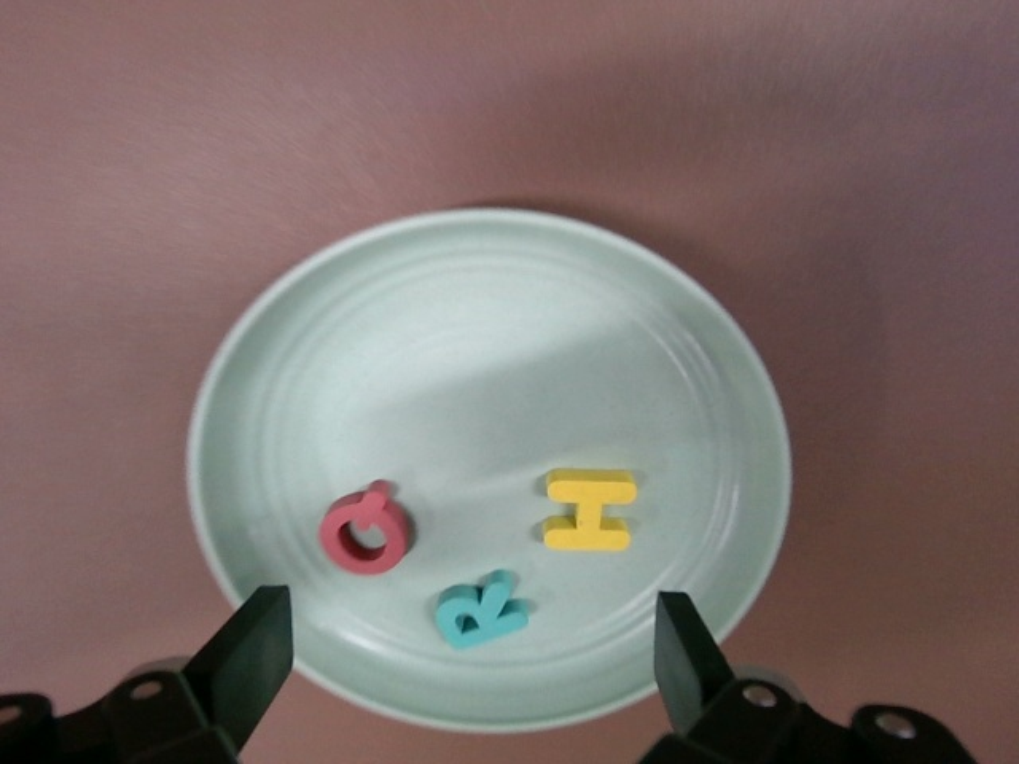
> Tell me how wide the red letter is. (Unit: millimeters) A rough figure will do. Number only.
33
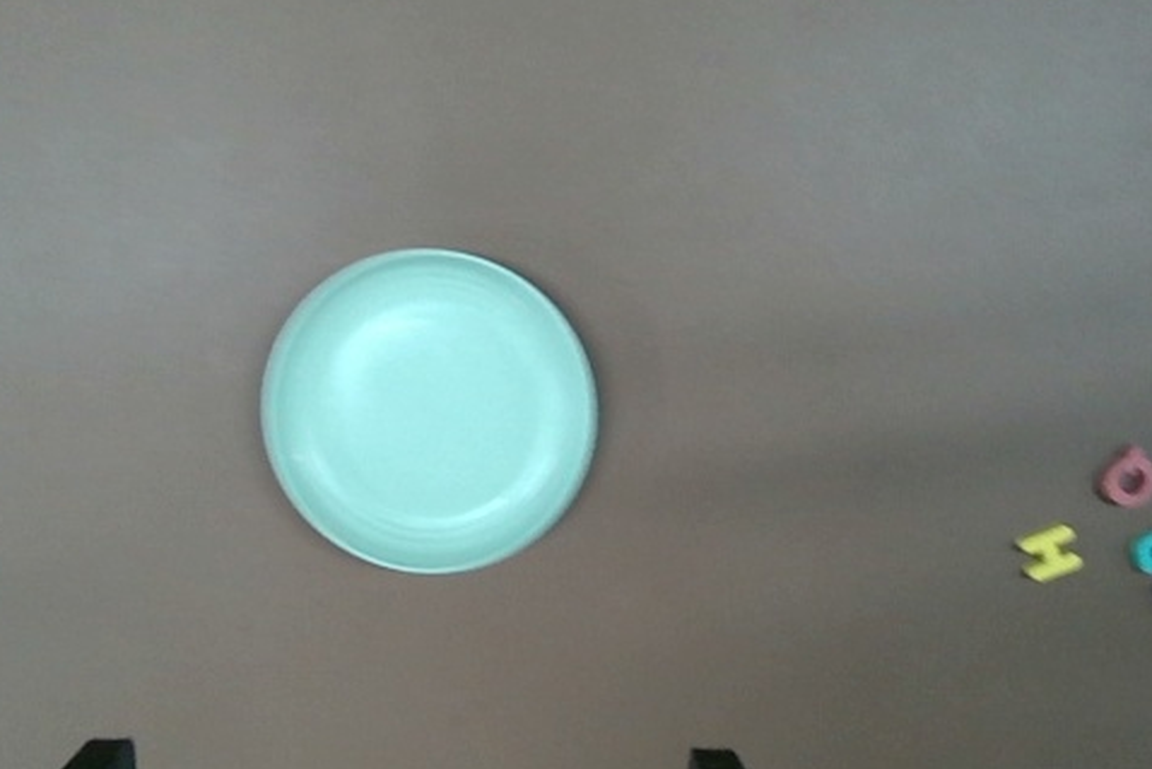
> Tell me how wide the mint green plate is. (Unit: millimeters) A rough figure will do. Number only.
205
